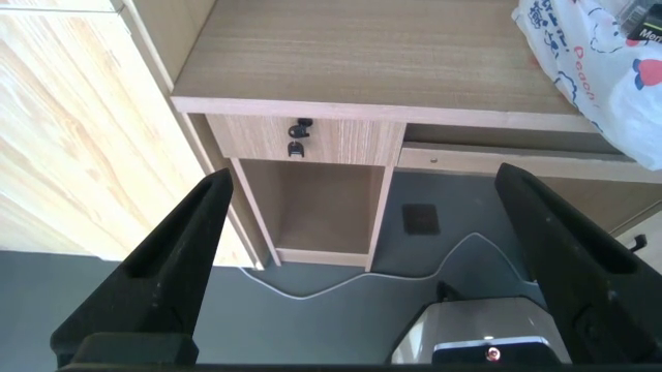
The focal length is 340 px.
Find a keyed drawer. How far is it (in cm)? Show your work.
Location: (306, 140)
Endpoints: (214, 136), (400, 144)
Span in the image = sqrt((400 - 214)^2 + (144 - 136)^2) = 186 px
Actual span: about 28.0 cm
Distance from the camera = focal length * actual span / span in the image = 340 * 28.0 / 186 = 51.2 cm
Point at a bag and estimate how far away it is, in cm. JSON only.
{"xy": [603, 67], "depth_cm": 35.9}
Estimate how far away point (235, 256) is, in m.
0.873
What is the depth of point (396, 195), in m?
1.165
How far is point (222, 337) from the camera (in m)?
0.915
